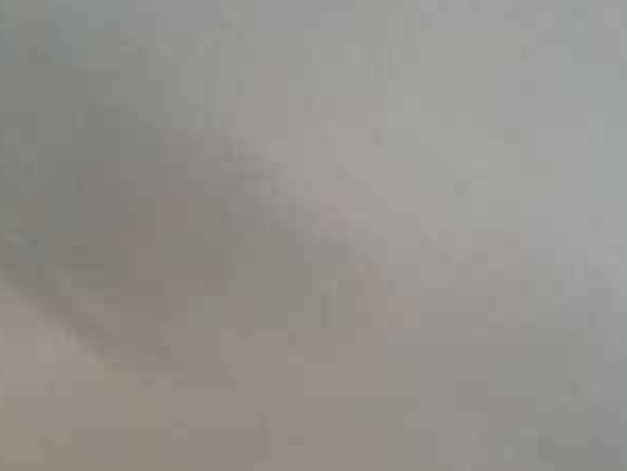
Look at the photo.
distance camera pixel (78,234)
Round it. Use a full sentence.
In this image, the depth of pixel (78,234) is roughly 27 centimeters.

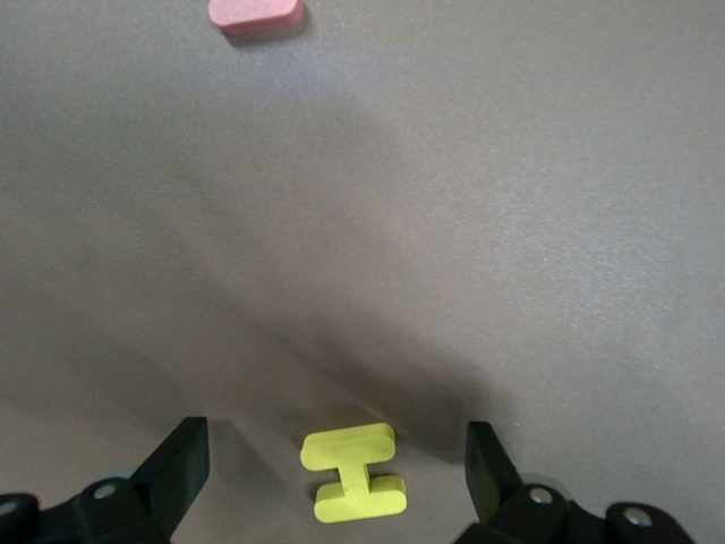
distance camera pixel (333,125)
Round it. Use a full sentence.
In this image, the depth of pixel (333,125) is roughly 13 centimeters.

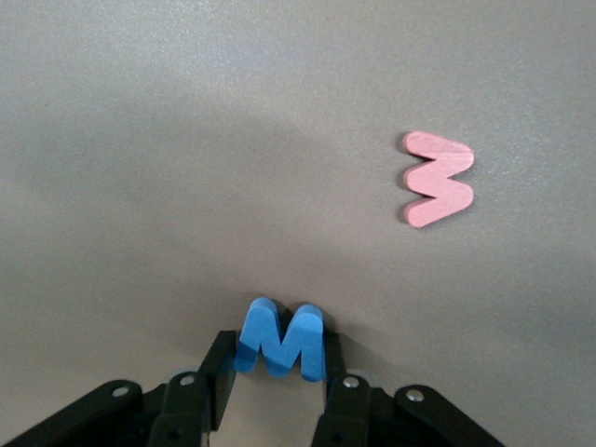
distance camera pixel (534,156)
Round it. Use a full sentence.
In this image, the depth of pixel (534,156) is roughly 14 centimeters.

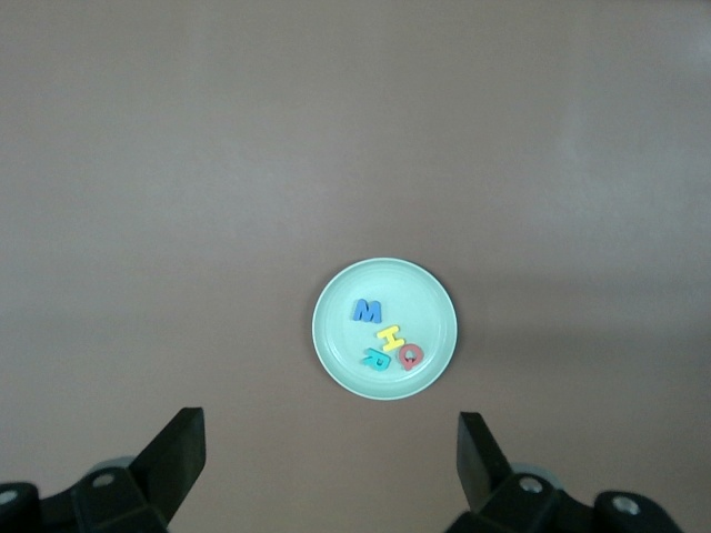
distance camera pixel (569,260)
Round it. Use a full sentence.
In this image, the depth of pixel (569,260) is roughly 60 centimeters.

